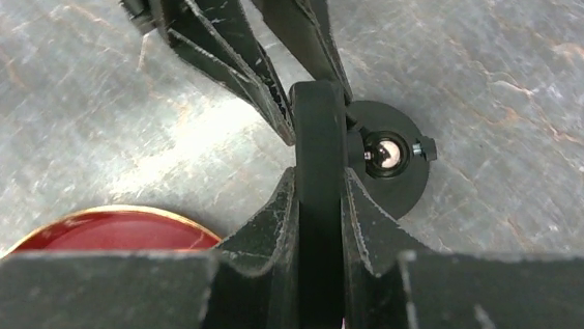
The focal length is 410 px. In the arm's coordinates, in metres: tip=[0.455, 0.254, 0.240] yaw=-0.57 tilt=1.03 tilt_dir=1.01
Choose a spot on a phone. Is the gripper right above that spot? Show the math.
Phone: pixel (319, 214)
Spot straight below the gripper: (324, 177)
Offset right in the image ≈ 0.000 m
Offset up in the image ≈ -0.011 m
Image right, in the arm's axes = (cos(yaw), sin(yaw)) = (cos(-0.57), sin(-0.57)) = (0.842, -0.540)
Image up, in the arm's axes = (-sin(yaw), cos(yaw)) = (0.540, 0.842)
Move = offset right × image right + offset up × image up = 0.000 × (0.842, -0.540) + (-0.011) × (0.540, 0.842) = (-0.006, -0.009) m
Target = tip + move = (0.455, 0.254) + (-0.006, -0.009) = (0.449, 0.245) m
Distance to move = √((-0.006)² + (-0.009)²) = 0.011 m
Lined up (within 0.02 m)? 0.011 < 0.02, so yes
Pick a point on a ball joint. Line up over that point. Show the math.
Ball joint: pixel (385, 152)
Spot straight below the gripper: (324, 177)
Offset right in the image ≈ 0.047 m
Offset up in the image ≈ 0.025 m
Image right, in the arm's axes = (cos(yaw), sin(yaw)) = (cos(-0.57), sin(-0.57)) = (0.842, -0.540)
Image up, in the arm's axes = (-sin(yaw), cos(yaw)) = (0.540, 0.842)
Move = offset right × image right + offset up × image up = 0.047 × (0.842, -0.540) + 0.025 × (0.540, 0.842) = (0.053, -0.004) m
Target = tip + move = (0.455, 0.254) + (0.053, -0.004) = (0.508, 0.250) m
Distance to move = √(0.053² + (-0.004)²) = 0.053 m
Lined up already (within 0.02 m)? 0.053 ≥ 0.02, so no
